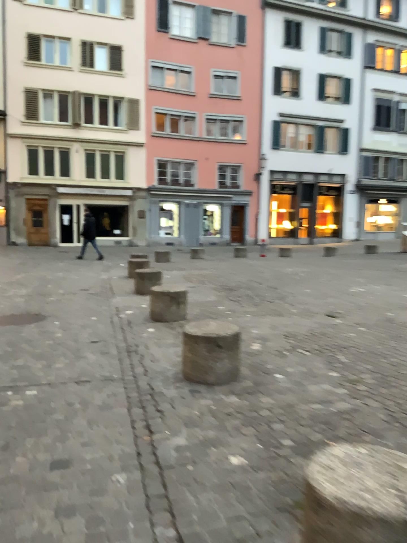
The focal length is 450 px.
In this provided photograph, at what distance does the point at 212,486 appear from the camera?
7.45ft

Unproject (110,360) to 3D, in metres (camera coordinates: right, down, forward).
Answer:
(-0.87, 0.89, 4.27)

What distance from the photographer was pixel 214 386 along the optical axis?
361 cm

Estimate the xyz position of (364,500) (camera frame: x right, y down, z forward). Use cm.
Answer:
(52, 75, 145)

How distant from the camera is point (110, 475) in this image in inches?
92.4

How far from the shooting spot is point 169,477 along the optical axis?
2.34 metres

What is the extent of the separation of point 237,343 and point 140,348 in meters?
1.39

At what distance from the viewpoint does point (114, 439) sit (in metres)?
2.74

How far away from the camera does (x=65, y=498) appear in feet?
7.02

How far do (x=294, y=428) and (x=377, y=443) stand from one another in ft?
1.61

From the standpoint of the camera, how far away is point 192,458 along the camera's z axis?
2527 mm

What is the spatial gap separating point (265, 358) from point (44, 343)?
2263mm

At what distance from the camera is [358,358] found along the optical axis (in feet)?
14.0

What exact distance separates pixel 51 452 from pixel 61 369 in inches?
56.9

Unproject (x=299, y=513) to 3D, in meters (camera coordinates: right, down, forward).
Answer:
(0.43, 1.12, 2.05)

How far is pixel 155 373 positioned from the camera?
3.94 meters
